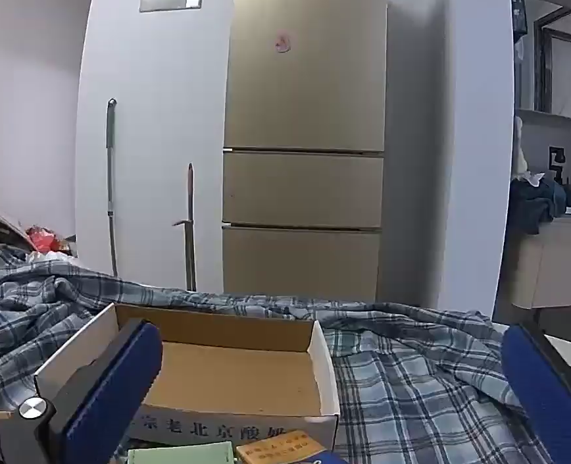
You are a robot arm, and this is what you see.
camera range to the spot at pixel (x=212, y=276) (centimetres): 187.8
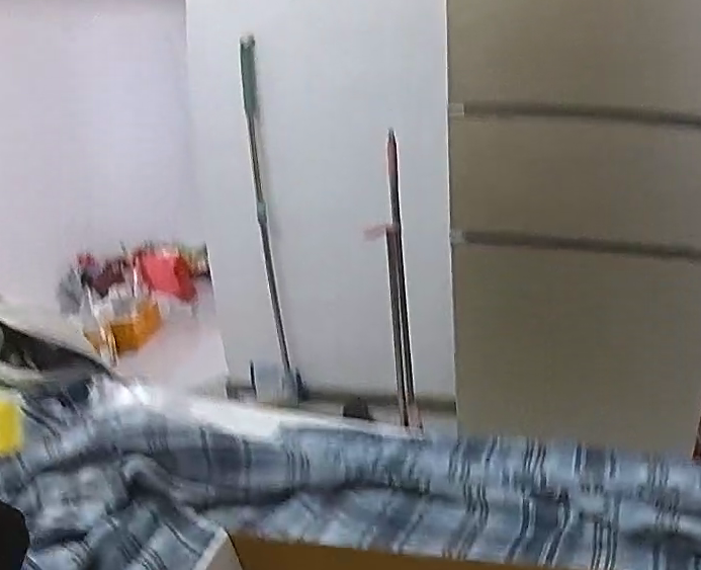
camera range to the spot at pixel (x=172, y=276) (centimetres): 306.2
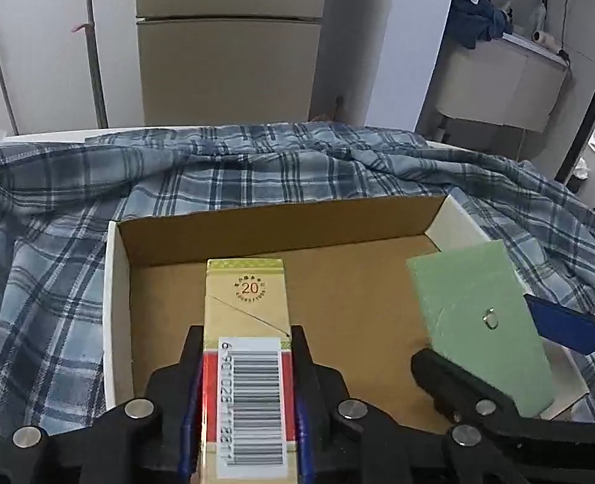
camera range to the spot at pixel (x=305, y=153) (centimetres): 32.7
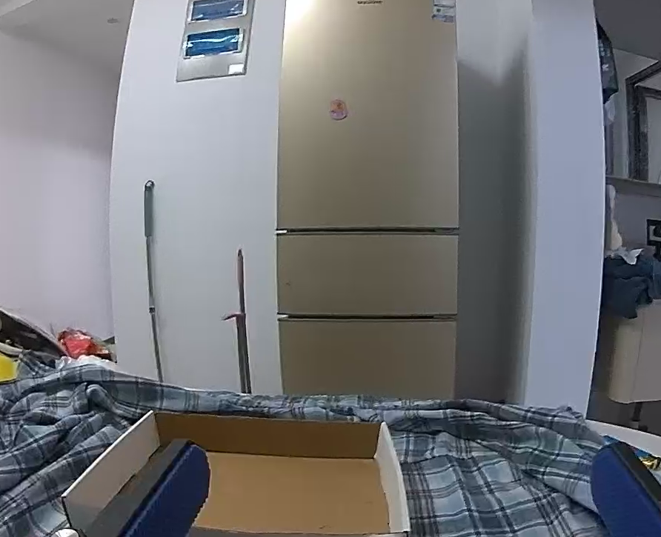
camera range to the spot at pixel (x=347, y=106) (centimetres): 126.3
